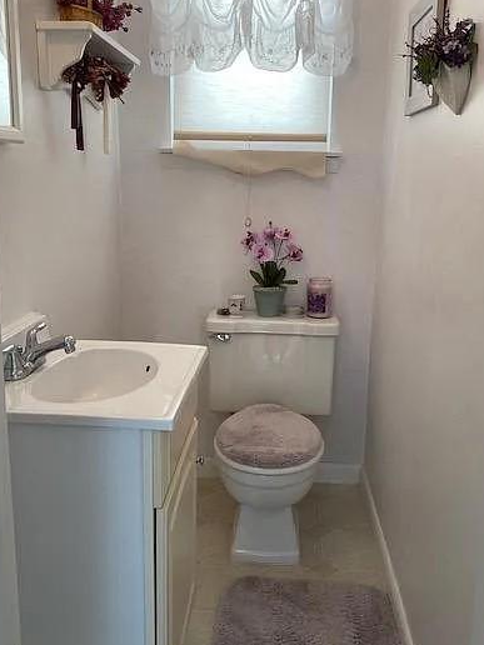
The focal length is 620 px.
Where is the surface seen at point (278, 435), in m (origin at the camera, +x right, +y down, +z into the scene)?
(0.13, 0.39, 2.16)

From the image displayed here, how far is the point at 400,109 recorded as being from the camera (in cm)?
212

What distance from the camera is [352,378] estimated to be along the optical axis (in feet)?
8.77

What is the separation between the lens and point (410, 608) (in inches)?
70.9

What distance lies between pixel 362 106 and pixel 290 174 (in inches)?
14.9

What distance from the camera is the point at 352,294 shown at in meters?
2.58

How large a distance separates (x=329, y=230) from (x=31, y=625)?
5.76 feet

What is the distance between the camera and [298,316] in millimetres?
2517

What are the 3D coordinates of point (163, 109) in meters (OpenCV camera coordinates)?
(-0.31, -0.85, 2.45)

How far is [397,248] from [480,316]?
3.06 feet

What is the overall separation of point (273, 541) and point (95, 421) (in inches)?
49.0

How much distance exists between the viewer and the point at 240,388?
99.0 inches

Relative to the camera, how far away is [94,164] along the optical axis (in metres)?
2.16

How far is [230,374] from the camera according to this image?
2499 millimetres

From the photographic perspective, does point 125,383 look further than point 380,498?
No

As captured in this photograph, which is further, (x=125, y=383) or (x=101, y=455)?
(x=125, y=383)

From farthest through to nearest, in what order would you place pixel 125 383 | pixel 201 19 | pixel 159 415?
pixel 201 19
pixel 125 383
pixel 159 415

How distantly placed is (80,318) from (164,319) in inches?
25.1

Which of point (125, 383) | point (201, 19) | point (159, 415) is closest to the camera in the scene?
point (159, 415)

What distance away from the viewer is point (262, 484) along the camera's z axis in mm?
2072

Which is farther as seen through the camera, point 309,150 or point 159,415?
point 309,150

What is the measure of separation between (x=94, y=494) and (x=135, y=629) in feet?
1.10

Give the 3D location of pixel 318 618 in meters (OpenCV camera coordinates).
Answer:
(0.24, 0.93, 1.96)
